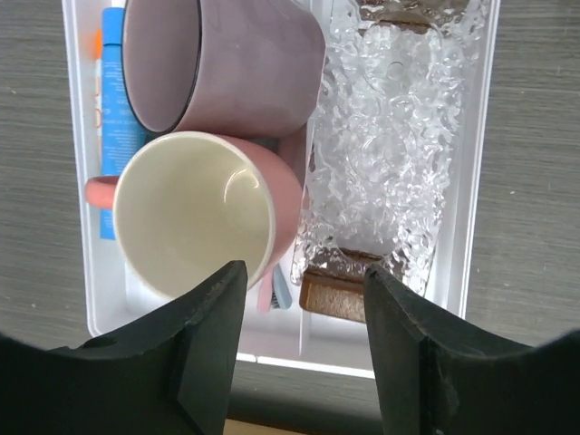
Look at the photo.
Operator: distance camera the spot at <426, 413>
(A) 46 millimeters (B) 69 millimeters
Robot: (B) 69 millimeters
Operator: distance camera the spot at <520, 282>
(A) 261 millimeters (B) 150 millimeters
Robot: (A) 261 millimeters
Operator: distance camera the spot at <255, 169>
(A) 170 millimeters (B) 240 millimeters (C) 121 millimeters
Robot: (A) 170 millimeters
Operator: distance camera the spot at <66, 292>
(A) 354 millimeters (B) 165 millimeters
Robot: (A) 354 millimeters
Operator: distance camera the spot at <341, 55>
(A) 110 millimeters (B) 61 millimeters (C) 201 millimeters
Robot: (C) 201 millimeters
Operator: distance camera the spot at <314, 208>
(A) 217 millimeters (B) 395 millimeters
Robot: (A) 217 millimeters
